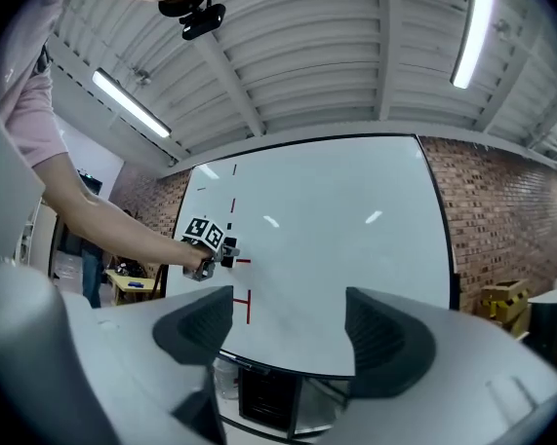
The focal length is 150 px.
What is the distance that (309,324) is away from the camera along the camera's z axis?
394mm

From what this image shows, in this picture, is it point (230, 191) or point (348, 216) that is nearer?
point (348, 216)

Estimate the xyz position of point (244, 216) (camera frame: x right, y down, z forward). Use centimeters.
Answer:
(-13.7, -2.3, 58.3)

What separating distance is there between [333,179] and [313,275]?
0.338 m

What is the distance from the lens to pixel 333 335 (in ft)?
1.187

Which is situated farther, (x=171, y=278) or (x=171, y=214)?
(x=171, y=214)

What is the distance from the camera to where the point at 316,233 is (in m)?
0.469

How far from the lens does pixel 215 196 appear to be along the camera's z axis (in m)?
0.675

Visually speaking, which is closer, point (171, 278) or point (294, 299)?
point (294, 299)

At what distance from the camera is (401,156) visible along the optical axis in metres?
0.431

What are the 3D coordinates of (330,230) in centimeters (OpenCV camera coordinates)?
(16.5, 2.6, 45.6)

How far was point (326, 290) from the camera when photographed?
40.9 cm

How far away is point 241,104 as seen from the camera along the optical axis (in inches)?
52.53

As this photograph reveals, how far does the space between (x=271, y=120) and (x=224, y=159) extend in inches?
56.28

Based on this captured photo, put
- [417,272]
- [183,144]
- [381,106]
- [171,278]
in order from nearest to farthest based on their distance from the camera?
1. [417,272]
2. [171,278]
3. [381,106]
4. [183,144]

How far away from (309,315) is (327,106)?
79.72 inches

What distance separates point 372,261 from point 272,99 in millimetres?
1908

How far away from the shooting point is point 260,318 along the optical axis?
1.469 ft

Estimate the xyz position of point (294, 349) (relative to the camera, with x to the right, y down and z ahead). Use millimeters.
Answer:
(44, 399, 384)

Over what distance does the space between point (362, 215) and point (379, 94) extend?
1.677 metres

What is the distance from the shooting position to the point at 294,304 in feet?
1.407

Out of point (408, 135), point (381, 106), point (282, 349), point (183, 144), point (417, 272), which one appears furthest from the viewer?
point (183, 144)

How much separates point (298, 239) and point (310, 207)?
0.116 m
